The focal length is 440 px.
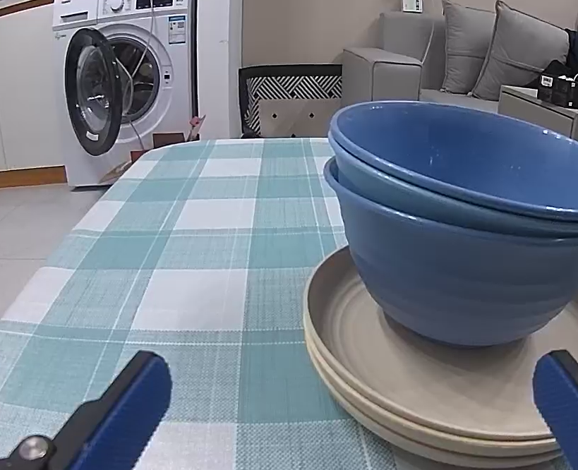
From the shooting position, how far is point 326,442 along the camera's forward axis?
0.191 m

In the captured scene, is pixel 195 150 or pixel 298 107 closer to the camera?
pixel 195 150

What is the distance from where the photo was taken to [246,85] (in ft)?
6.869

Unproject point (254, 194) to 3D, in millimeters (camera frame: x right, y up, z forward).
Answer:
(-39, 45, 480)

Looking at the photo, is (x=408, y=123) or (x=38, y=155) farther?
(x=38, y=155)

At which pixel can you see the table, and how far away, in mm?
(188, 253), 362 mm

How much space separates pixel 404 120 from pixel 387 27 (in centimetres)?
191.6

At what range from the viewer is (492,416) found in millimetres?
173

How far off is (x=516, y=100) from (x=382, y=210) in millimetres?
1226

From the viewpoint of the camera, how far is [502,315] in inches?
6.72

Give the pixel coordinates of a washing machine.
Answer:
[124,98]

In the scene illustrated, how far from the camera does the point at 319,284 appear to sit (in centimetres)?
24.7

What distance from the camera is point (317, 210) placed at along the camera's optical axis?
0.439 meters

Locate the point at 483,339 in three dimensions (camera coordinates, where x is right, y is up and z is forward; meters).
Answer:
(0.092, -0.051, 0.189)

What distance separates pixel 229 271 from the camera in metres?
0.335

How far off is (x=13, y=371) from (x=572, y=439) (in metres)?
0.285

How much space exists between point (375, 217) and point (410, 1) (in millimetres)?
2139

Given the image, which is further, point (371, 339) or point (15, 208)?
point (15, 208)

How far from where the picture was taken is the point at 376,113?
0.851 ft
